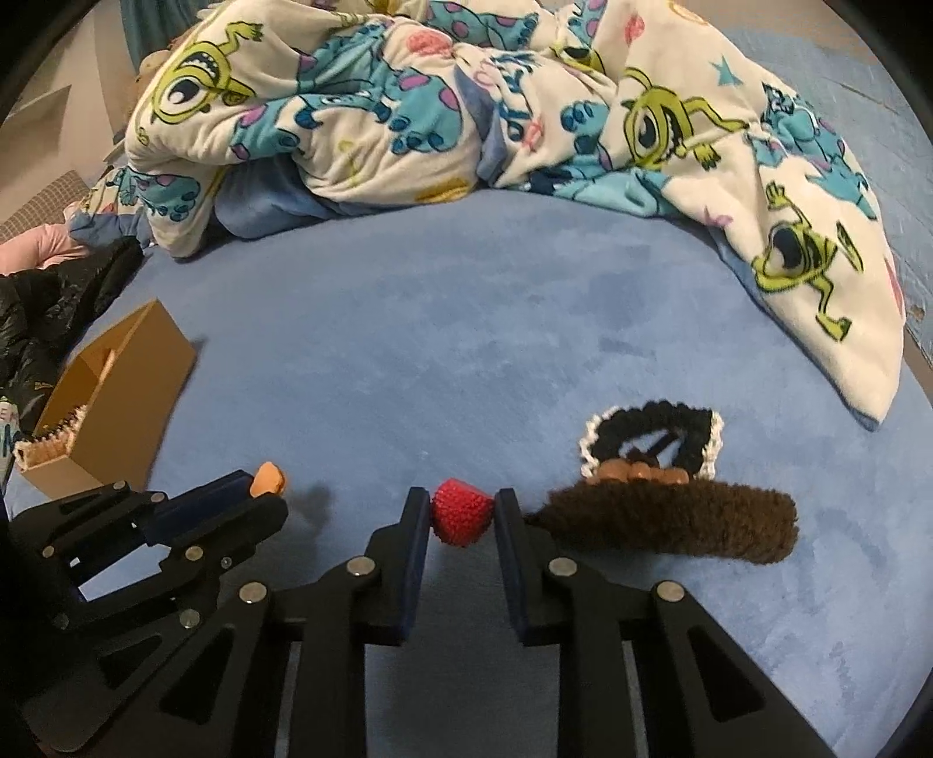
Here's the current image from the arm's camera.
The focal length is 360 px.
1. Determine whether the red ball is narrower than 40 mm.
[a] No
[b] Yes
[b] Yes
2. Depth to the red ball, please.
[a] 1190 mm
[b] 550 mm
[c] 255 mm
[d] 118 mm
[d] 118 mm
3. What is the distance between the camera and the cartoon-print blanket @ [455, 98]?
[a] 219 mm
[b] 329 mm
[b] 329 mm
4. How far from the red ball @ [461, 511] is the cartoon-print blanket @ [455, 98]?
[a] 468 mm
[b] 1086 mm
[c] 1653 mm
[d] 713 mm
[a] 468 mm
